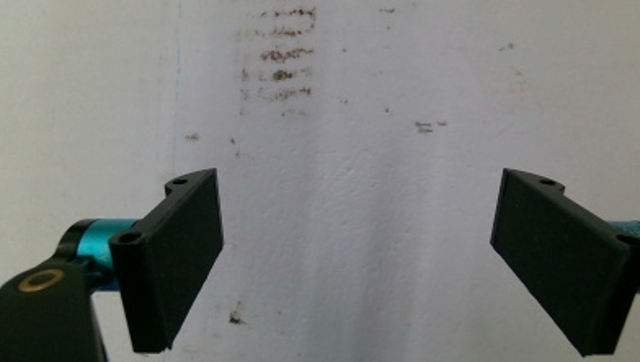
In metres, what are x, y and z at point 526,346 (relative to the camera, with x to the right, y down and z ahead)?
(0.103, 0.082, 0.173)

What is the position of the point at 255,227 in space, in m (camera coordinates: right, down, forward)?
(-0.035, 0.025, 0.192)

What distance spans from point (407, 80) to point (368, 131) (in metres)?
0.03

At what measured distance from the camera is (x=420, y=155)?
18.3cm

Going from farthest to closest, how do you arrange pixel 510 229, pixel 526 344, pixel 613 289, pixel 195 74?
pixel 195 74, pixel 526 344, pixel 510 229, pixel 613 289

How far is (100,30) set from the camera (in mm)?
210

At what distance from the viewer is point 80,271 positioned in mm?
66

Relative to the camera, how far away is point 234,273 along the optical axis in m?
0.19

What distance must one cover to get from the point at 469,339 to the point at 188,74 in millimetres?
207

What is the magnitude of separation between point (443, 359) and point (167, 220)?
0.531ft

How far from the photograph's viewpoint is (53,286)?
62 mm

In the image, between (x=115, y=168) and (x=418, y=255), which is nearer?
(x=418, y=255)

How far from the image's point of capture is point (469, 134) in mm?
180

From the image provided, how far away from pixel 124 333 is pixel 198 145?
0.11 m

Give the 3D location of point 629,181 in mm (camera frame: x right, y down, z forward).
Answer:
(152, 0, 170)

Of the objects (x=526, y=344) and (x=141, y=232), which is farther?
(x=526, y=344)

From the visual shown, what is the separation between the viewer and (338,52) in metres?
0.19

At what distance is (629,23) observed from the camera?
0.17 m

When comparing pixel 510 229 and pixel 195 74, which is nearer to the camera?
pixel 510 229

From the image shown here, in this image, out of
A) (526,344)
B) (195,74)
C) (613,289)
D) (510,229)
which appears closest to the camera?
(613,289)

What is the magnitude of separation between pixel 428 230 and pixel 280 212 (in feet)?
0.26

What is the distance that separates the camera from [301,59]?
7.60 inches

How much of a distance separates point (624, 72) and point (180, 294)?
220mm
